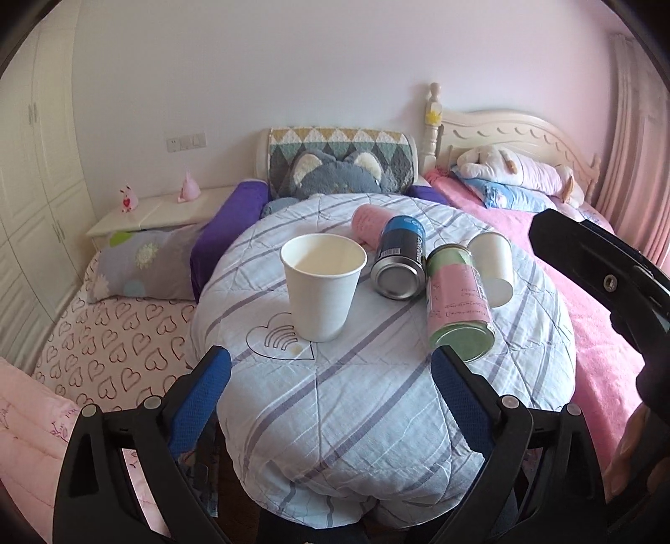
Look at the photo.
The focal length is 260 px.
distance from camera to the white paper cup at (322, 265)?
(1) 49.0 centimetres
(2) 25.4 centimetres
2
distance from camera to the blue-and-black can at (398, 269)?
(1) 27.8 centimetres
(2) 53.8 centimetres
1
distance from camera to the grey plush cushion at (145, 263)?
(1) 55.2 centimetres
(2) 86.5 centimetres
2
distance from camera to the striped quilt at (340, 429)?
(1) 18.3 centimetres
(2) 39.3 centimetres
1
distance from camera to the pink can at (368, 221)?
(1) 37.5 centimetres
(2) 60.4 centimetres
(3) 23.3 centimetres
1
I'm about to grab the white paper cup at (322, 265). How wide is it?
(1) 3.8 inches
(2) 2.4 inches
2
